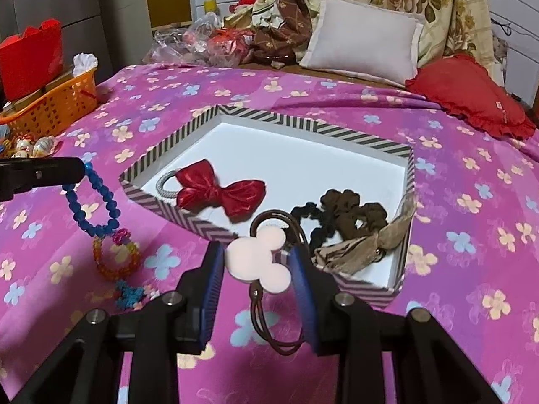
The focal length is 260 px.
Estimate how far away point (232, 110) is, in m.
0.430
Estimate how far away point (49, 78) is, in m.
0.478
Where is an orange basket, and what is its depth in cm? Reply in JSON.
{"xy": [68, 98], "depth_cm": 52.7}
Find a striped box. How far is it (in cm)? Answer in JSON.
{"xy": [378, 297], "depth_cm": 17.7}
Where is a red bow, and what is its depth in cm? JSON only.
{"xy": [239, 198], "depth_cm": 28.2}
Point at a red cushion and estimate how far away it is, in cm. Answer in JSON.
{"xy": [458, 83], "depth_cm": 48.8}
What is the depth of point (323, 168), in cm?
33.7
